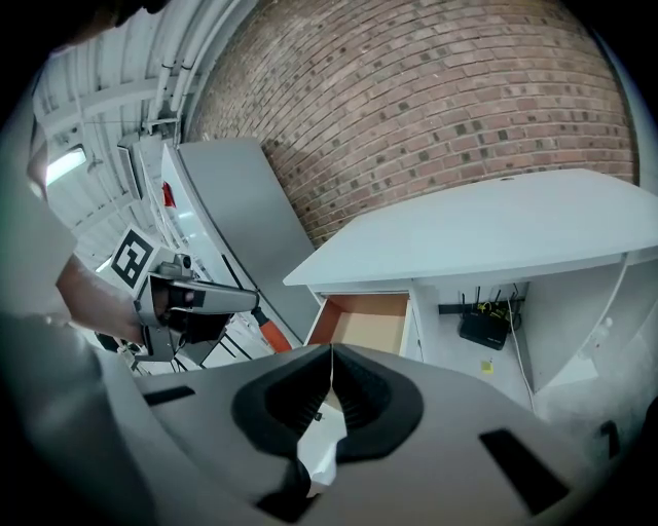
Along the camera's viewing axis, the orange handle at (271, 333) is 18.7 cm out.
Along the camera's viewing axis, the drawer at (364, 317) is 51.7 cm out.
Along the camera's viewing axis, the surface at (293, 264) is 94.1 cm out.
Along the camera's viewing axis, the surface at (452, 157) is 48.1 cm out.
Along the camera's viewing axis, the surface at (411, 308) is 34.2 cm out.
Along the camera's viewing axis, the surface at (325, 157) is 75.8 cm out.
